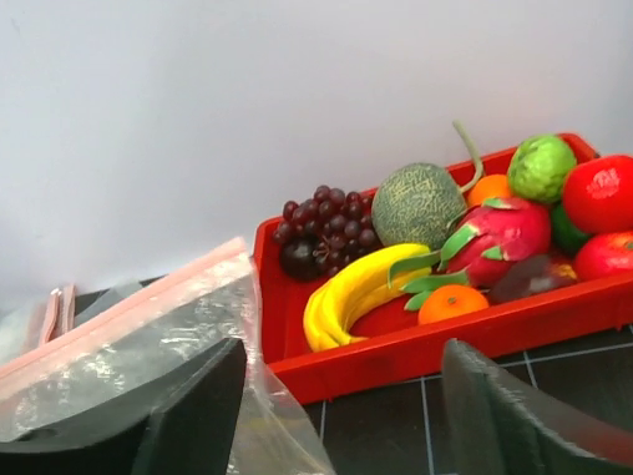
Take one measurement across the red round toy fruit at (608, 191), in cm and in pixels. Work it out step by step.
Actual span ~ 7.1 cm
Endpoints: (608, 156), (608, 232)
Apparent span = 232 - 156 = 76 px
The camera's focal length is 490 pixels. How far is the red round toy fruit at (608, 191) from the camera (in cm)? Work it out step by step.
Distance from the camera = focal length * actual span / apparent span = 490 * 7.1 / 76 = 45.8 cm
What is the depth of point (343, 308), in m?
0.523
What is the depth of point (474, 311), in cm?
46.6
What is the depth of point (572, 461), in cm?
6.5
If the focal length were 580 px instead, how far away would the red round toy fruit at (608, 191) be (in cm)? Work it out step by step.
Distance from the camera = focal length * actual span / apparent span = 580 * 7.1 / 76 = 54.2 cm
